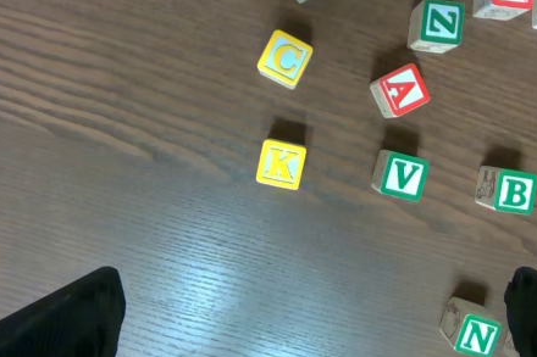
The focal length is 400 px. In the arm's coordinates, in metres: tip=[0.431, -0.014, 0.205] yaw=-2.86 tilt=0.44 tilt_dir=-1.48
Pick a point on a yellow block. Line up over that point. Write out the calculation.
Yellow block: at (282, 156)
Spot straight below the gripper: (286, 187)
Error right in the picture ≈ -0.004 m
Error up in the picture ≈ 0.025 m
Picture right, in the arm's axes = (cos(yaw), sin(yaw)) = (cos(-2.86), sin(-2.86)) = (-0.961, -0.278)
Picture up, in the arm's axes = (-sin(yaw), cos(yaw)) = (0.278, -0.961)
Move = error right · picture right + error up · picture up = -0.004 · (-0.961, -0.278) + 0.025 · (0.278, -0.961) = (0.011, -0.023) m
New position = tip + move = (0.431, -0.014) + (0.011, -0.023) = (0.442, -0.037) m
Distance to move = √(0.011² + (-0.023)²) = 0.025 m
Already lined up (within 0.02 m)? 0.025 ≥ 0.02, so no
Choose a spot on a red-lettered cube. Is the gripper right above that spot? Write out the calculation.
Red-lettered cube: at (399, 90)
Spot straight below the gripper: (286, 187)
Error right in the picture ≈ 0.077 m
Error up in the picture ≈ 0.071 m
Picture right, in the arm's axes = (cos(yaw), sin(yaw)) = (cos(-2.86), sin(-2.86)) = (-0.961, -0.278)
Picture up, in the arm's axes = (-sin(yaw), cos(yaw)) = (0.278, -0.961)
Move = error right · picture right + error up · picture up = 0.077 · (-0.961, -0.278) + 0.071 · (0.278, -0.961) = (-0.054, -0.090) m
New position = tip + move = (0.431, -0.014) + (-0.054, -0.090) = (0.377, -0.104) m
Distance to move = √((-0.054)² + (-0.090)²) = 0.105 m
Lined up (within 0.02 m)? 0.105 ≥ 0.02, so no
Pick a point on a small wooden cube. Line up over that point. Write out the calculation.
Small wooden cube: at (470, 325)
Spot straight below the gripper: (286, 187)
Error right in the picture ≈ 0.135 m
Error up in the picture ≈ -0.098 m
Picture right, in the arm's axes = (cos(yaw), sin(yaw)) = (cos(-2.86), sin(-2.86)) = (-0.961, -0.278)
Picture up, in the arm's axes = (-sin(yaw), cos(yaw)) = (0.278, -0.961)
Move = error right · picture right + error up · picture up = 0.135 · (-0.961, -0.278) + (-0.098) · (0.278, -0.961) = (-0.157, 0.057) m
New position = tip + move = (0.431, -0.014) + (-0.157, 0.057) = (0.274, 0.043) m
Distance to move = √((-0.157)² + 0.057²) = 0.167 m
Already lined up (within 0.02 m)? 0.167 ≥ 0.02, so no
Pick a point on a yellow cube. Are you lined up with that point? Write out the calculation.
Yellow cube: at (286, 57)
Spot straight below the gripper: (286, 187)
Error right in the picture ≈ -0.002 m
Error up in the picture ≈ 0.092 m
Picture right, in the arm's axes = (cos(yaw), sin(yaw)) = (cos(-2.86), sin(-2.86)) = (-0.961, -0.278)
Picture up, in the arm's axes = (-sin(yaw), cos(yaw)) = (0.278, -0.961)
Move = error right · picture right + error up · picture up = -0.002 · (-0.961, -0.278) + 0.092 · (0.278, -0.961) = (0.027, -0.088) m
New position = tip + move = (0.431, -0.014) + (0.027, -0.088) = (0.458, -0.102) m
Distance to move = √(0.027² + (-0.088)²) = 0.092 m
Lined up (within 0.02 m)? 0.092 ≥ 0.02, so no
